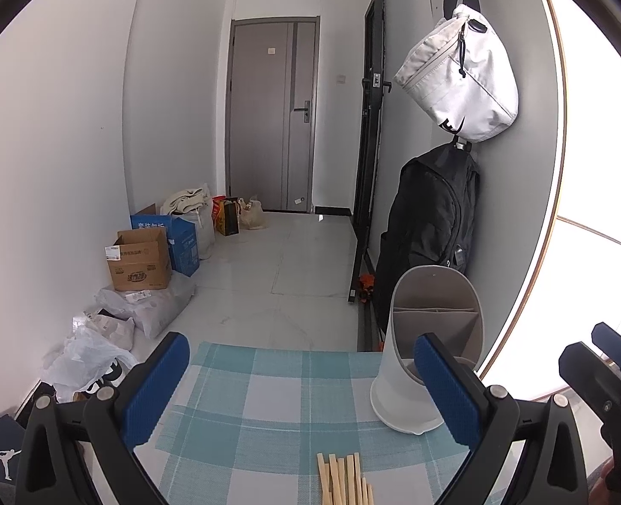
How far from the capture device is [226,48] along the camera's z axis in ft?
6.01

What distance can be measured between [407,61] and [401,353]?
44.5 centimetres

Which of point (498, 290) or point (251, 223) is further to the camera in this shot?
point (251, 223)

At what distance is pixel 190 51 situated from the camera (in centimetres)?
134.6

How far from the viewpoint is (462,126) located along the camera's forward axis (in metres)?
0.39

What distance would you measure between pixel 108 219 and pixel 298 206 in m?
1.86

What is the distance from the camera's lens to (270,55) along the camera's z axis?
6.341ft

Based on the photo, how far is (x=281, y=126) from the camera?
7.343 feet

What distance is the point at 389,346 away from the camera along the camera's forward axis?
0.810 feet

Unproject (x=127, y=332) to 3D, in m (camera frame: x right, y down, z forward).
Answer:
(-0.719, 0.310, 0.825)

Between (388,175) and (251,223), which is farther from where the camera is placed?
(251,223)

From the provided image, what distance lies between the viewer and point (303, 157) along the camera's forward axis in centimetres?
236.4

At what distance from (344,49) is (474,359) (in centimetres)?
257.1

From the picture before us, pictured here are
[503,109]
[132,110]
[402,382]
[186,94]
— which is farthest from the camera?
[186,94]

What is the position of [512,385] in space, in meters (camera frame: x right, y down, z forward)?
(0.516, 0.327, 0.457)

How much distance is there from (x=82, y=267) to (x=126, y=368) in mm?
454

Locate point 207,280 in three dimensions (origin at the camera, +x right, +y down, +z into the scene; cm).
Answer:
(-54.4, 14.5, 132.4)

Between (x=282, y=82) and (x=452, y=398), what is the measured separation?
257.0 centimetres

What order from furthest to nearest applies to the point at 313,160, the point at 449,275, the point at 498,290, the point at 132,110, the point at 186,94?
the point at 313,160, the point at 186,94, the point at 132,110, the point at 498,290, the point at 449,275

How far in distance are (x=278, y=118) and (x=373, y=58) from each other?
5.296ft

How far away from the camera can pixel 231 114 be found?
2.19 m

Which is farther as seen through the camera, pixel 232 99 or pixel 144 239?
pixel 232 99

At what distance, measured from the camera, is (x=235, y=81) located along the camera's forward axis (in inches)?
80.32
